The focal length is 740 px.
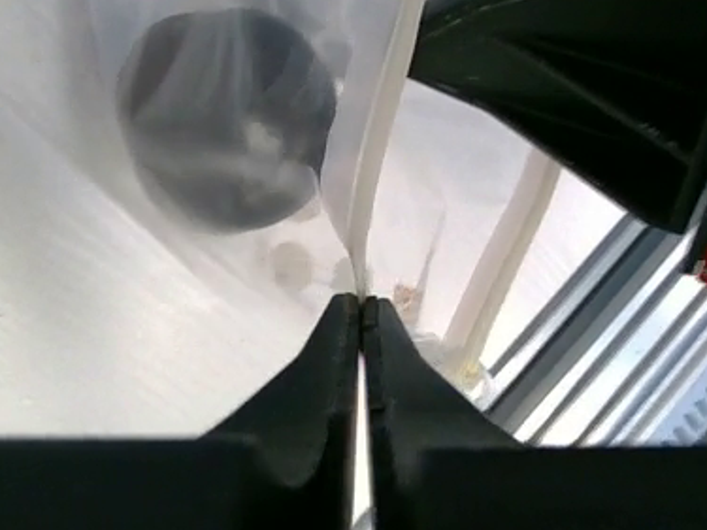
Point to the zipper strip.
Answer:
[376,138]

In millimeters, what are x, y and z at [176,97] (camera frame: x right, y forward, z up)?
(-64, 264, 61)

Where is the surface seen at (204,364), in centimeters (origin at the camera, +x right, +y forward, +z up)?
(-6.0, 30.2, -4.0)

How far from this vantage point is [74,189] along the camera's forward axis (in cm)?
25.9

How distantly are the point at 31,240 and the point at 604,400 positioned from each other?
0.31m

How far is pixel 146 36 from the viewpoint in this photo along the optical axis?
9.95 inches

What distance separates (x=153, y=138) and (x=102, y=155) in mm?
19

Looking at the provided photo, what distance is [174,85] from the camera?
26.2 centimetres

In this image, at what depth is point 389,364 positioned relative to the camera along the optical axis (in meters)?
0.11

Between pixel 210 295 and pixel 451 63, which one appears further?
pixel 210 295

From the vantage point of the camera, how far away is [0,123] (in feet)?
0.80

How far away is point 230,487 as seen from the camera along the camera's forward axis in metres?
0.04

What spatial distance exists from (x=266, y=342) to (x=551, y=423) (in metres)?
0.18

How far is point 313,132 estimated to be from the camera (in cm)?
28.6

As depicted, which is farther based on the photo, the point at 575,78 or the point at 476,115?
the point at 476,115

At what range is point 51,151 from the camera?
0.25 meters

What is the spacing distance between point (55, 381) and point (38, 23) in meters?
0.13

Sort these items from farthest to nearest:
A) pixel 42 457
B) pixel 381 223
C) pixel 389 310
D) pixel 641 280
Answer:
pixel 641 280
pixel 381 223
pixel 389 310
pixel 42 457
